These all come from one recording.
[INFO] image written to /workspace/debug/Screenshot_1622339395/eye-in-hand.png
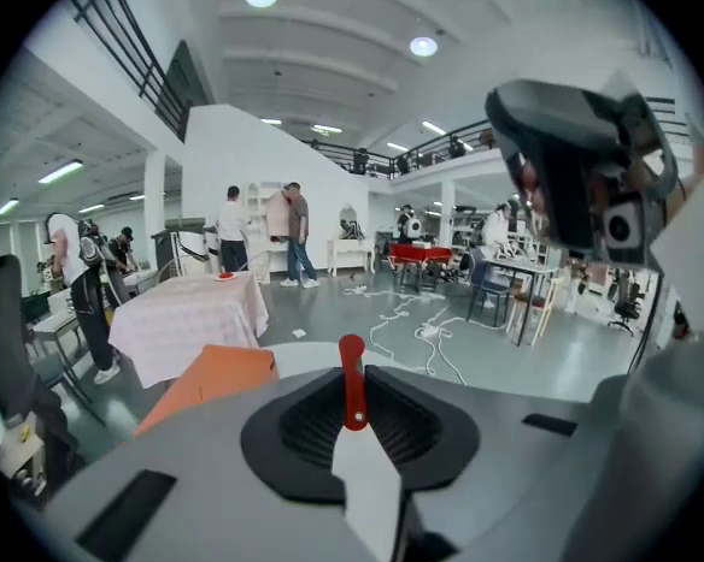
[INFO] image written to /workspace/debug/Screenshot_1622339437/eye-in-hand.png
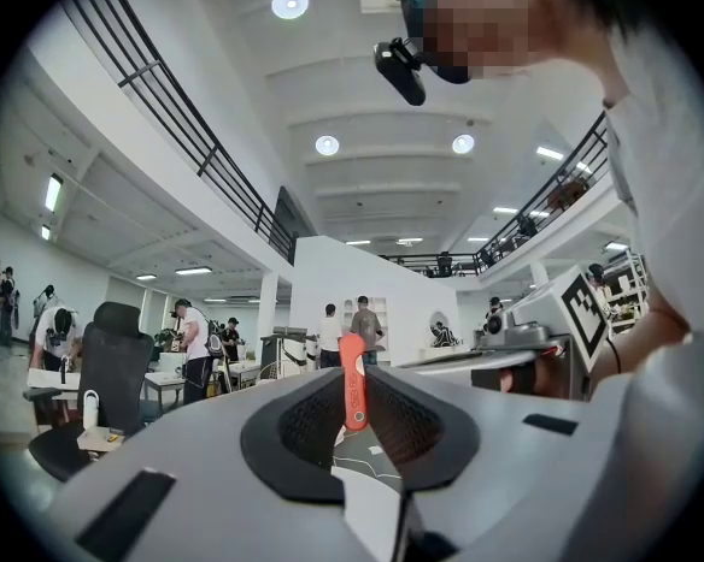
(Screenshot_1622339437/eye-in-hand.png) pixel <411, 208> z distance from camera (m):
6.59
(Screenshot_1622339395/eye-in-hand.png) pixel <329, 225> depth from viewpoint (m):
3.77
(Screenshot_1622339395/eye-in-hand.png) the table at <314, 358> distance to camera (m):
0.38
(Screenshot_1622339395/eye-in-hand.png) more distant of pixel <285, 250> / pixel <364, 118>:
pixel <364, 118>
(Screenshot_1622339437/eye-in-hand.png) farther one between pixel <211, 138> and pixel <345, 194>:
pixel <345, 194>
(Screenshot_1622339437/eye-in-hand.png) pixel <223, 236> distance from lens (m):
2.32
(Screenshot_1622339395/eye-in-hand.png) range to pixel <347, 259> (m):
3.94
